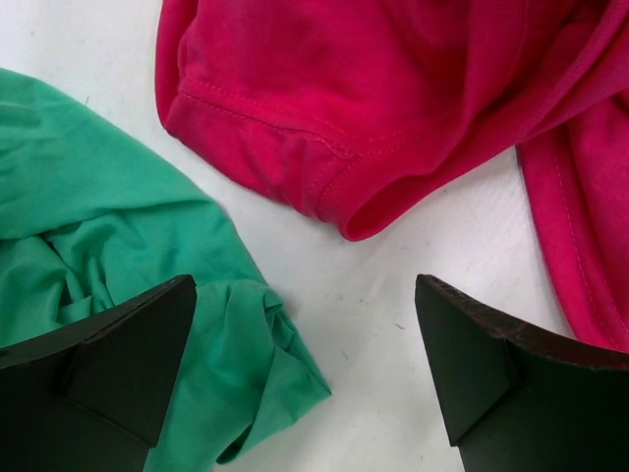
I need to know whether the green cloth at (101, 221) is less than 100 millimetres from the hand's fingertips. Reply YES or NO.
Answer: NO.
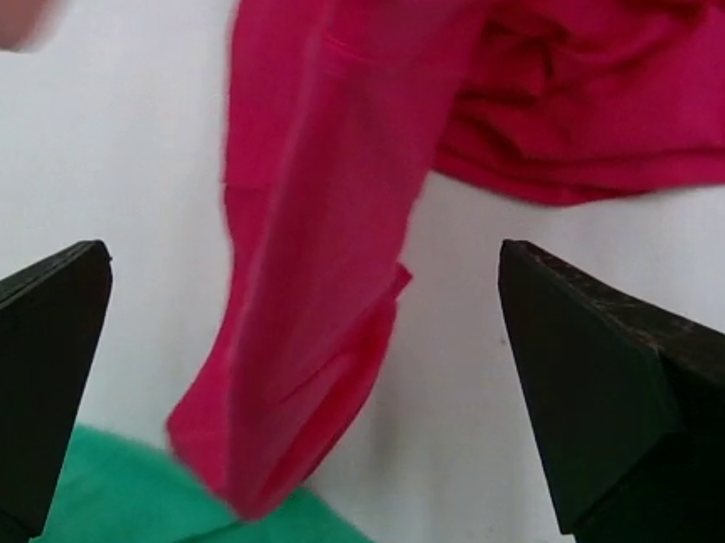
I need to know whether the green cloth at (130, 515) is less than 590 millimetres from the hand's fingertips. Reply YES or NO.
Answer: YES.
